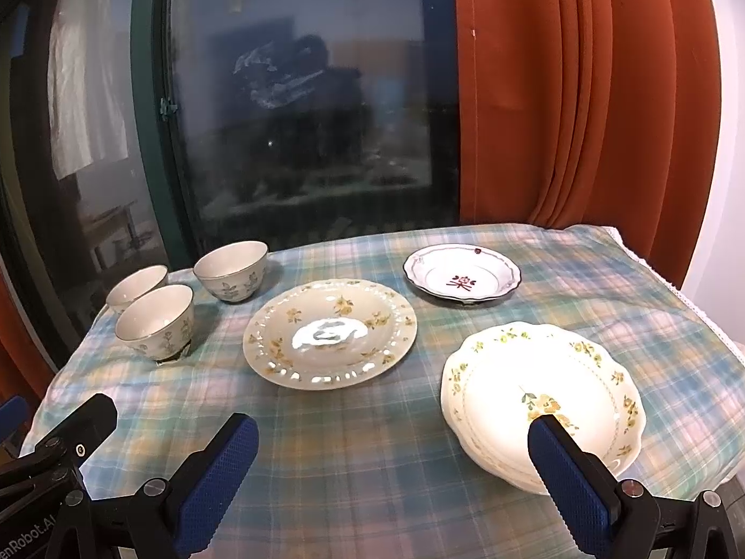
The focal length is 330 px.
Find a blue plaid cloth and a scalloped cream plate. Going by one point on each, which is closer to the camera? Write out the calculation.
Blue plaid cloth: pixel (360, 511), depth: about 23.5 cm
Scalloped cream plate: pixel (328, 334), depth: about 40.9 cm
Depths: 23.5 < 40.9
Closer to the camera: blue plaid cloth
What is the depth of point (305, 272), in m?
0.551
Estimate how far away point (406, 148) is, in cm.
71.3
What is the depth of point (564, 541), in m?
0.195
